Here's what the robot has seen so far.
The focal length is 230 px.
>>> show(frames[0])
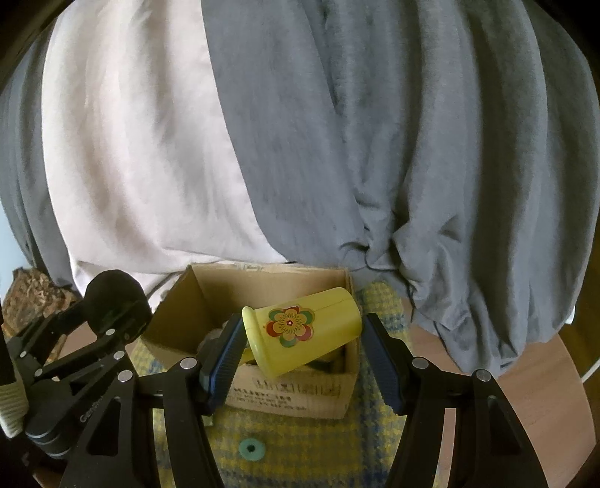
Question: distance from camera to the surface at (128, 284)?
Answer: 0.140 m.

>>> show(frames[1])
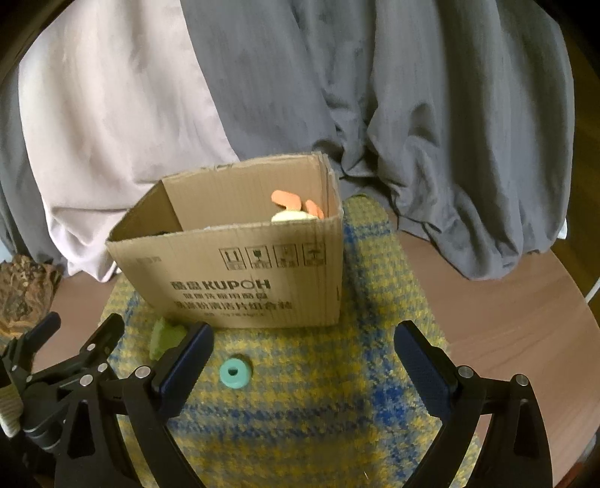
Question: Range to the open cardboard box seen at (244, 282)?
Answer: 0.198 m.

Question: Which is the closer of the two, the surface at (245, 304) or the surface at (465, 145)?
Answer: The surface at (245, 304).

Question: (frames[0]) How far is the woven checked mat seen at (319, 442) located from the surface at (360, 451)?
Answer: 0.055 m.

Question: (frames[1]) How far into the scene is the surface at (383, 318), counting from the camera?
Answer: 0.258 m.

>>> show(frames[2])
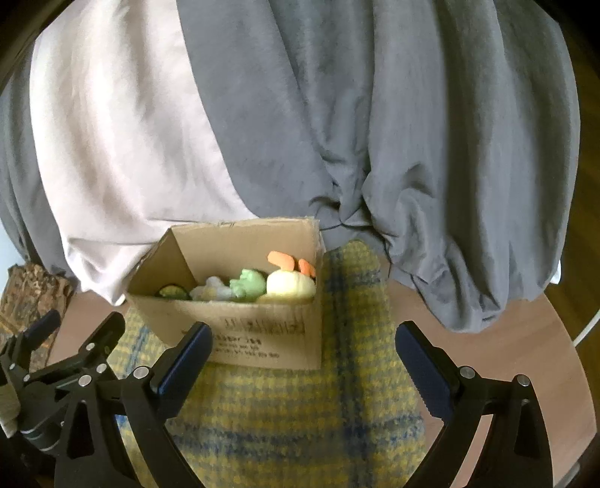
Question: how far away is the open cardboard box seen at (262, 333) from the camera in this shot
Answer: 0.222 m.

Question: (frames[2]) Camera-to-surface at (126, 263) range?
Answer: 0.385 m.

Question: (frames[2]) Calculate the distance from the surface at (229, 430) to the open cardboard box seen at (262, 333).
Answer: 0.151 m.

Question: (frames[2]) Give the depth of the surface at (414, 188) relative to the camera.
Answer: 0.355 m.

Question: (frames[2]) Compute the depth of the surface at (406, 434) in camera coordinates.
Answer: 0.198 m.

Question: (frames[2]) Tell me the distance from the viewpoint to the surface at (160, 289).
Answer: 0.267 m.

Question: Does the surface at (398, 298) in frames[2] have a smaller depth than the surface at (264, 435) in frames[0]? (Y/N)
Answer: N.

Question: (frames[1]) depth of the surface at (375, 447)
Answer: 0.152 m.

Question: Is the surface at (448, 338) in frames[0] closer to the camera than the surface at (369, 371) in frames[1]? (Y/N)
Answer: N.

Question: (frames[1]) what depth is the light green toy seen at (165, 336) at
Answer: 0.224 m.

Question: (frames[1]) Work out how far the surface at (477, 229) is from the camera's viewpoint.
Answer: 0.284 m.

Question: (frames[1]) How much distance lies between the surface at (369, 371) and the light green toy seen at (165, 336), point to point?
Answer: 0.230 m.

